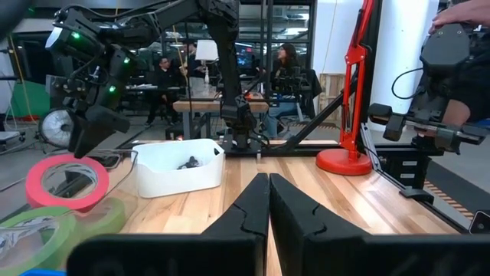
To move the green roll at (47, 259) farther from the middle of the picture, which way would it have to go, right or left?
left
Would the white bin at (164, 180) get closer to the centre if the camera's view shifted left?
yes
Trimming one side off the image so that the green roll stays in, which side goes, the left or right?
right
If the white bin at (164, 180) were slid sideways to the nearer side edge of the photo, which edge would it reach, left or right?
left
